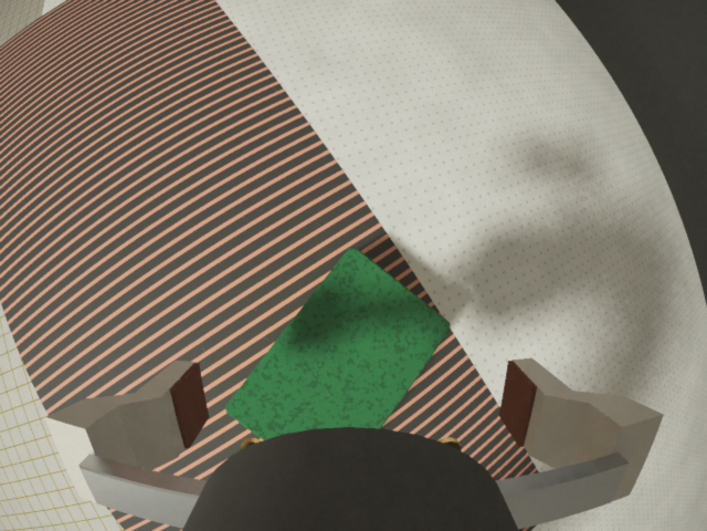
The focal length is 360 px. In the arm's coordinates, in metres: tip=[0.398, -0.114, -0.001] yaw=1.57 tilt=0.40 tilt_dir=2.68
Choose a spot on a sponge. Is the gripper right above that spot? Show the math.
Sponge: pixel (341, 355)
Spot straight below the gripper: (330, 375)
Error right in the image ≈ 0.006 m
Error up in the image ≈ 0.010 m
Image right, in the arm's axes = (cos(yaw), sin(yaw)) = (cos(1.57), sin(1.57)) = (0.001, 1.000)
Image up, in the arm's axes = (-sin(yaw), cos(yaw)) = (-1.000, 0.001)
Move = error right × image right + error up × image up = 0.006 × (0.001, 1.000) + 0.010 × (-1.000, 0.001) = (-0.010, 0.006) m
Goal = tip + move = (0.398, -0.114) + (-0.010, 0.006) = (0.388, -0.108) m
Distance to move = √((-0.010)² + 0.006²) = 0.012 m
Lined up (within 0.02 m)? 0.012 < 0.02, so yes
